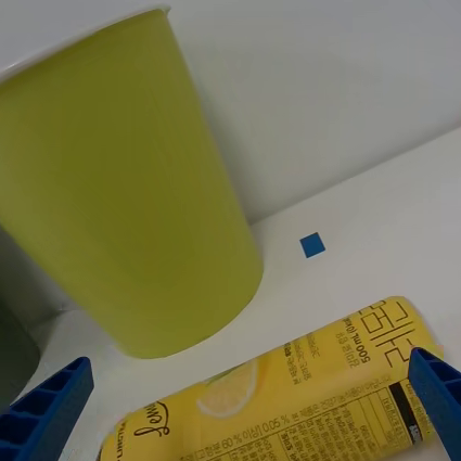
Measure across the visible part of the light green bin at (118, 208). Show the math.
Real size ≈ 16.5 cm
Edges: (13, 238), (220, 159)
Size in pixels = sqrt((220 - 13)^2 + (238 - 159)^2) = 222 px
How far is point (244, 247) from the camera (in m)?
0.370
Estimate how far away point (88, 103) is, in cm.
24.9
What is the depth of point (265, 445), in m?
0.177
